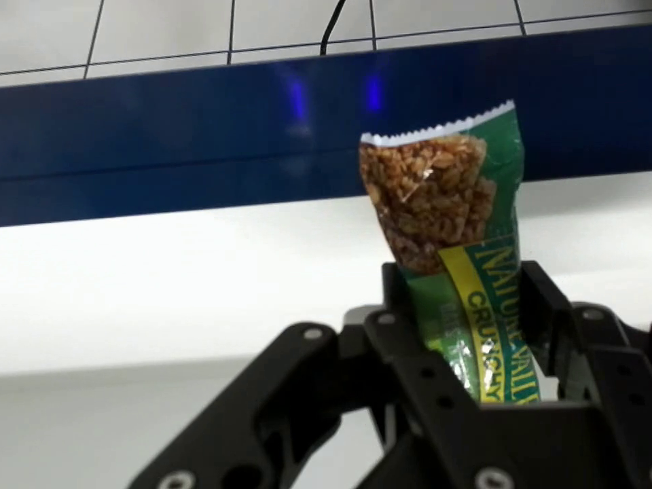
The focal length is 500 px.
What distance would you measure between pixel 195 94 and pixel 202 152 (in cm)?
3.0

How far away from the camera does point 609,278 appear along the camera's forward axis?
0.263 metres

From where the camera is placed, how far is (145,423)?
0.449 meters

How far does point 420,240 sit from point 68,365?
0.364 meters

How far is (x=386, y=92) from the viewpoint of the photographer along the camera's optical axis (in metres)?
0.202

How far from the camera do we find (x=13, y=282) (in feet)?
0.830

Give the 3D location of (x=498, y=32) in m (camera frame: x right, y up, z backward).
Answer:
(0.236, 0.291, -0.659)

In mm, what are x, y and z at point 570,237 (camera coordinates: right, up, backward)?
(113, 3, -220)

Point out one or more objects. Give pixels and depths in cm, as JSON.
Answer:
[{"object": "bottom shelf", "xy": [102, 278], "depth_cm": 25.2}]

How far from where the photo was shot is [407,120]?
19.6cm

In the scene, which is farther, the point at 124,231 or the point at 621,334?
the point at 124,231

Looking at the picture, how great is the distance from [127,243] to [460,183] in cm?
14.5

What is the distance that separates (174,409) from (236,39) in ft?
1.670

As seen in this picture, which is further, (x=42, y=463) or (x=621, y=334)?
(x=42, y=463)

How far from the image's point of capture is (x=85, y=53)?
0.740 metres

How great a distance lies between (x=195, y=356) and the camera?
39.8 centimetres

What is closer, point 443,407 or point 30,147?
point 443,407

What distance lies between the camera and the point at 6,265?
0.234m
